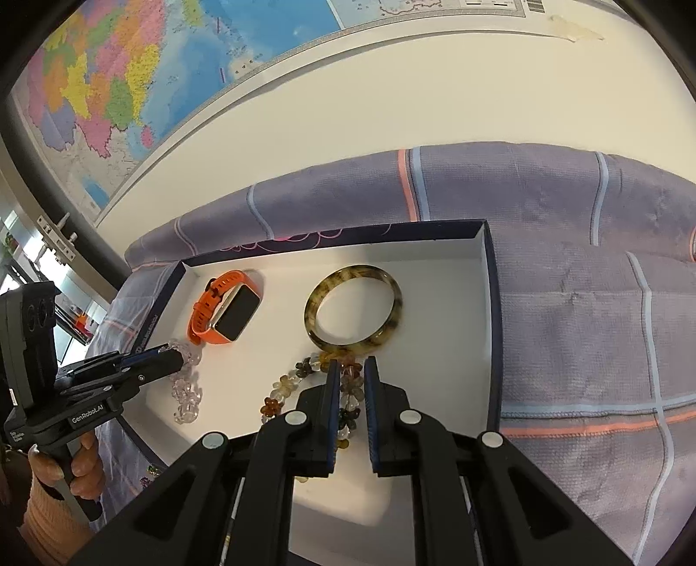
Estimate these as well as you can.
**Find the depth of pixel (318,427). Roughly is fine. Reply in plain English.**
The camera is 3 in from pixel (318,427).

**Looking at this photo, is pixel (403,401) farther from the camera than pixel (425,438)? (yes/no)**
yes

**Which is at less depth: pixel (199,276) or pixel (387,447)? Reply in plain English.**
Pixel (387,447), it seems.

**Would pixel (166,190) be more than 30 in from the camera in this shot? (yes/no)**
no

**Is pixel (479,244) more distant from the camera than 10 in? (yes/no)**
no

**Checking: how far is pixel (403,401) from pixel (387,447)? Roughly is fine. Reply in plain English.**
Approximately 1 in.

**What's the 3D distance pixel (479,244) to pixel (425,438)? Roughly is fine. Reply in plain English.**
About 5 in, straight-line.

